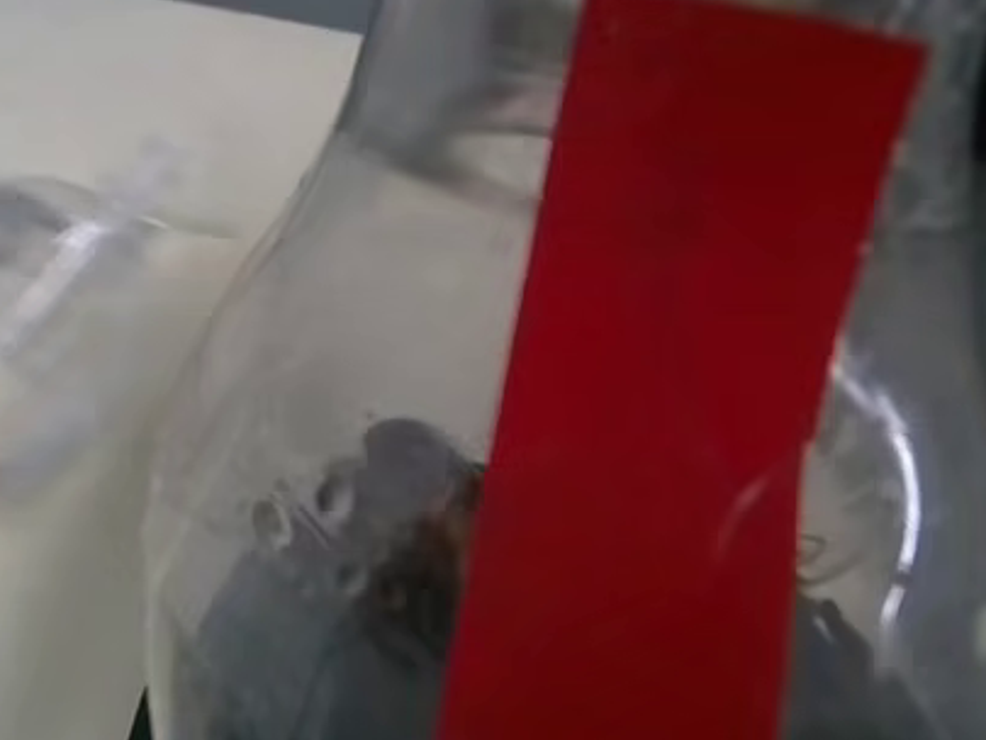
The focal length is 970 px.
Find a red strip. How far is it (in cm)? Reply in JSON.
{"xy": [724, 144], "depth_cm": 9.7}
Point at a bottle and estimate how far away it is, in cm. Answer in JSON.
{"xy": [604, 619], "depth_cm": 8.1}
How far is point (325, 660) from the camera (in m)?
0.09
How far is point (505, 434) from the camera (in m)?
0.09
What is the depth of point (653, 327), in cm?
9.1
